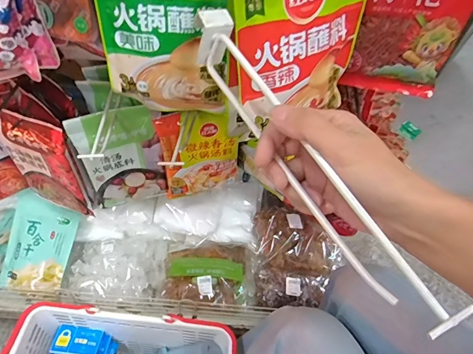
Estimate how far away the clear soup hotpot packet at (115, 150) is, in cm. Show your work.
Endpoints: (105, 111), (129, 201)
Physical span: about 17.3 cm
Span in the image = sqrt((129 - 105)^2 + (201 - 111)^2) = 93 px
Focal length: about 370 px
Distance = focal length * physical span / span in the image = 370 * 17.3 / 93 = 68.8 cm
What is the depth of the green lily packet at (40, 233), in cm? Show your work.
Endpoints: (47, 199), (20, 289)
Physical span: about 21.0 cm
Span in the image = sqrt((47 - 20)^2 + (289 - 199)^2) = 94 px
Distance = focal length * physical span / span in the image = 370 * 21.0 / 94 = 82.7 cm
